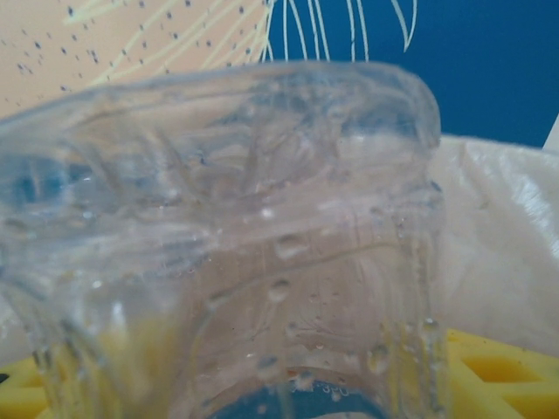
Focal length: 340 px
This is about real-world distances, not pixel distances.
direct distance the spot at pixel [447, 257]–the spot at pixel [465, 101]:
129 mm.
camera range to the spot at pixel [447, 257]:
180 mm.
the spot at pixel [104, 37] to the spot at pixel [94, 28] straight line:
5 mm.
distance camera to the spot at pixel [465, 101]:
244 mm.
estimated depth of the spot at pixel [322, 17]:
190 mm.
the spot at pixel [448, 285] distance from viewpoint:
190 mm.
